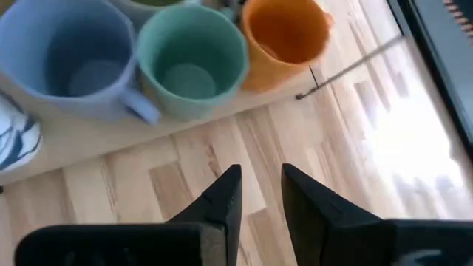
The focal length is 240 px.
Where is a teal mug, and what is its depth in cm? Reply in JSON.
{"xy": [193, 49], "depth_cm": 24.1}
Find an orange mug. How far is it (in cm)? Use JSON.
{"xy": [286, 25], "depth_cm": 26.5}
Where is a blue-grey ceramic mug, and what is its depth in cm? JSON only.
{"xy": [68, 43], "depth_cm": 20.7}
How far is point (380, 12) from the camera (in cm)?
46.6
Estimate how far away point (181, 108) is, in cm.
21.0
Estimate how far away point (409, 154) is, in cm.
42.0
